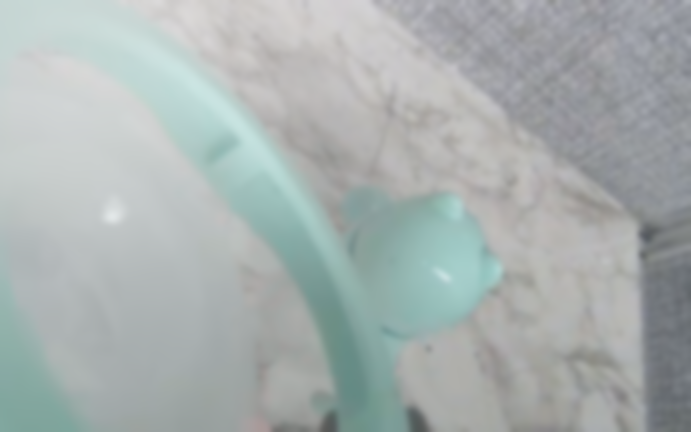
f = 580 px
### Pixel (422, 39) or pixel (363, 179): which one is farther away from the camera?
Pixel (422, 39).

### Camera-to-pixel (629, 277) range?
Approx. 695 mm.

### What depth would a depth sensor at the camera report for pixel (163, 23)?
Approx. 449 mm.

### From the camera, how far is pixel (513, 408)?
Approx. 529 mm.

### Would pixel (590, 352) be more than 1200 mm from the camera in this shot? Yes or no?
No.

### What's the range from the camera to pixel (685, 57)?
Approx. 535 mm.

